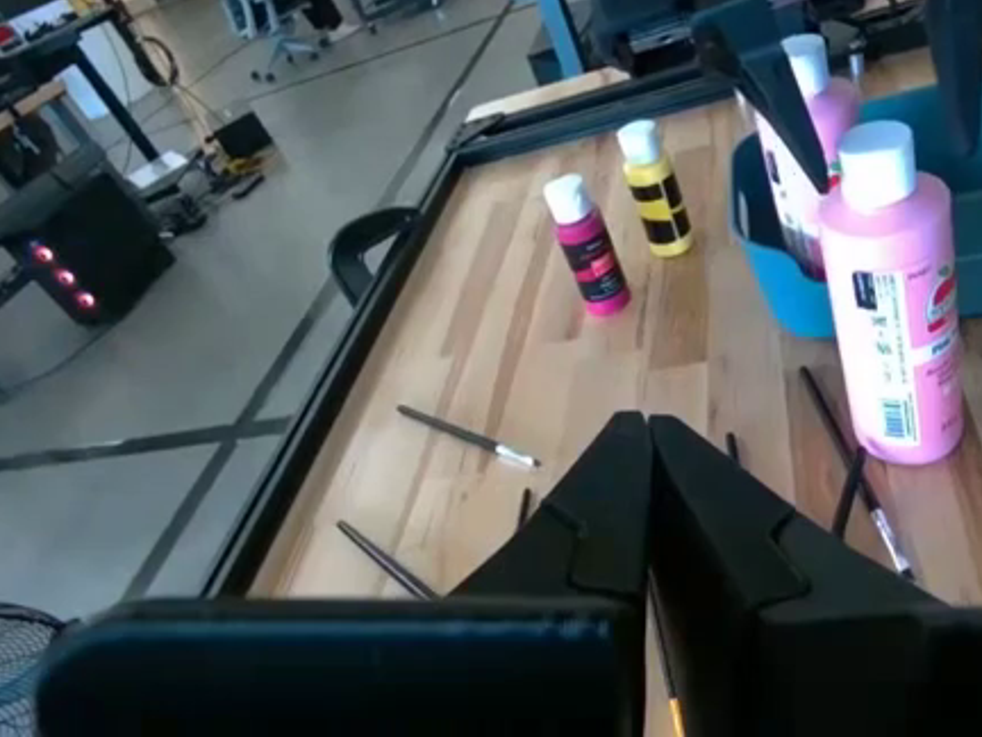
Set the gripper width for the pink bottle at 887,212: how wide is it? (Unit: centimeters) Answer in JSON.
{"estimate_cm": 4.7}
I want to know how far the pink bottle at 887,212 is from the camera. (Unit: centimeters) Answer in JSON.
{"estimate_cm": 27.1}
